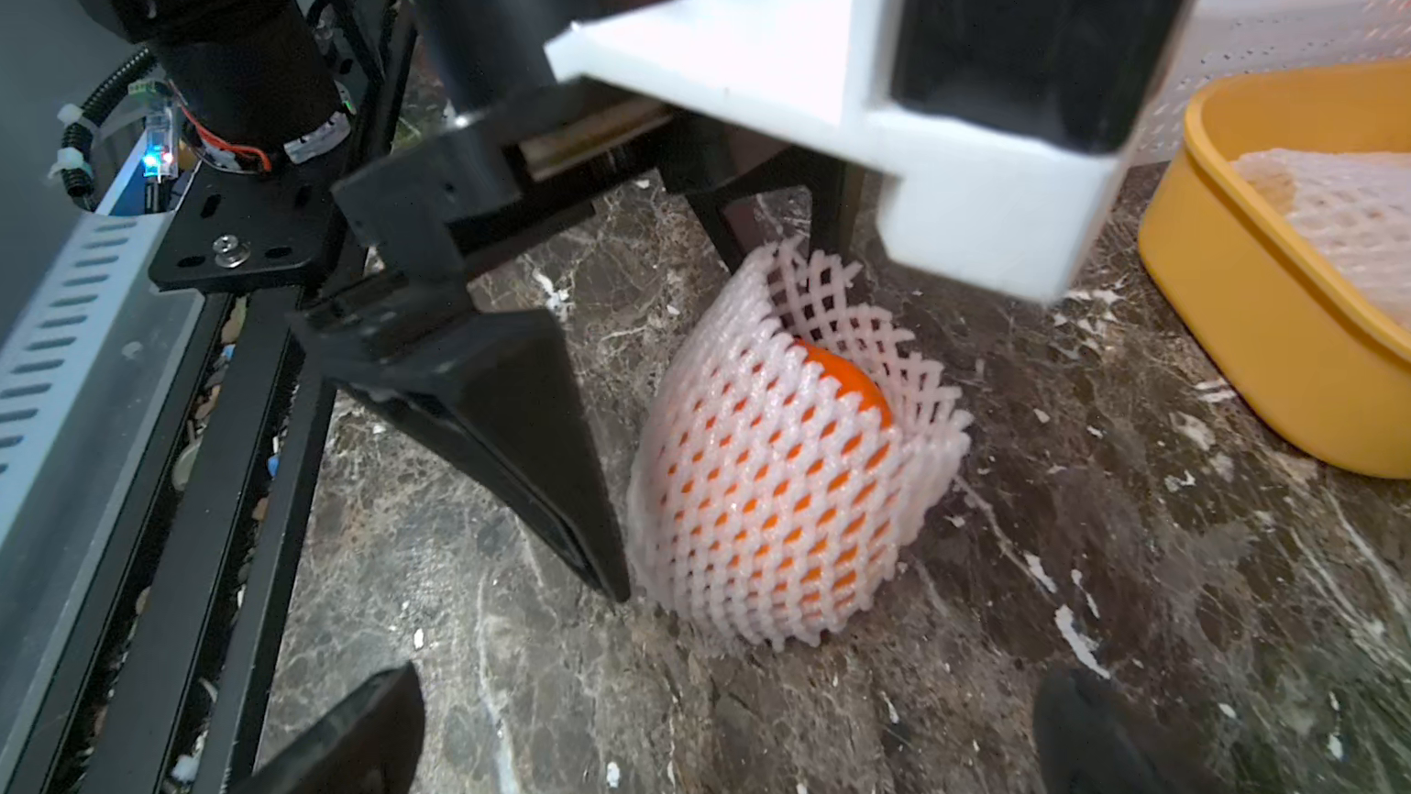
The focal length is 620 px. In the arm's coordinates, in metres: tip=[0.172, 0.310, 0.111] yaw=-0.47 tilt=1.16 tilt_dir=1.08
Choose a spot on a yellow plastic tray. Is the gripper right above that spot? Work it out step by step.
Yellow plastic tray: at (1388, 409)
Going straight down, the gripper lands at: (708, 790)
Offset right in the picture ≈ 0.217 m
Offset up in the picture ≈ 0.094 m
Picture right, in the arm's axes = (cos(yaw), sin(yaw)) = (cos(-0.47), sin(-0.47)) = (0.892, -0.453)
Picture up, in the arm's axes = (-sin(yaw), cos(yaw)) = (0.453, 0.892)
Move = offset right * picture right + offset up * picture up = 0.217 * (0.892, -0.453) + 0.094 * (0.453, 0.892) = (0.236, -0.014) m
Target = tip + move = (0.172, 0.310) + (0.236, -0.014) = (0.408, 0.296) m
Distance to move = sqrt(0.236^2 + (-0.014)^2) = 0.236 m
Lined up (within 0.02 m)? 0.236 >= 0.02, so no
